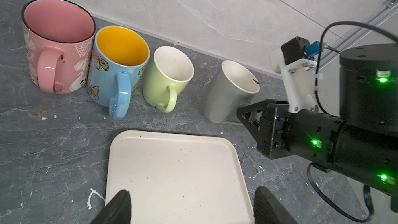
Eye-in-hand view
Prompt: What's the approach distance from the fingertips to the grey mug seen at (x=228, y=92)? Use a full sentence.
Response: Measured along the approach axis, the fingertips are short of the grey mug seen at (x=228, y=92) by 24.8 cm.

Prompt: Which side would I find the grey mug seen at (x=228, y=92) on relative to my fingers, left or right? Use a full sentence.
Response: Relative to my fingers, the grey mug seen at (x=228, y=92) is on my right.

